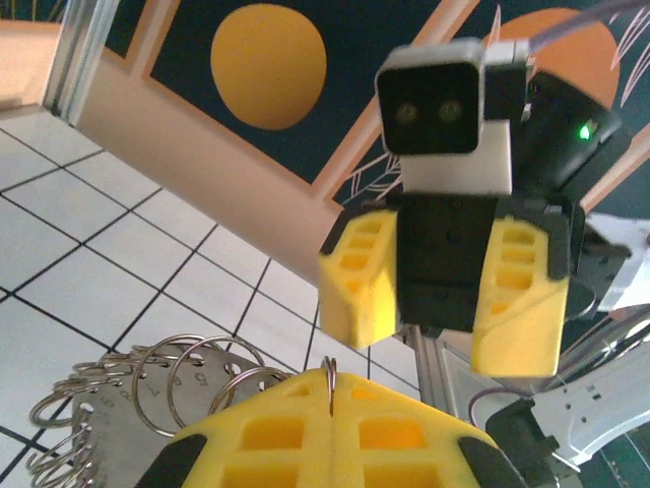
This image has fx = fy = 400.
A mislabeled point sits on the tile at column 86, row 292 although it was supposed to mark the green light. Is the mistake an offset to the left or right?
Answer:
Left
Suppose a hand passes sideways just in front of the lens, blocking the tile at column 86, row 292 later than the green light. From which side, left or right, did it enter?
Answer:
Right
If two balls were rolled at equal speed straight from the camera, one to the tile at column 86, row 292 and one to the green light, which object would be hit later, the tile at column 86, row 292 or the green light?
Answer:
The tile
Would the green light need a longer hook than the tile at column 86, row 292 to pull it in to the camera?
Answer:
No
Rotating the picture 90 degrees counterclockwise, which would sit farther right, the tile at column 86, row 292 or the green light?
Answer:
The tile
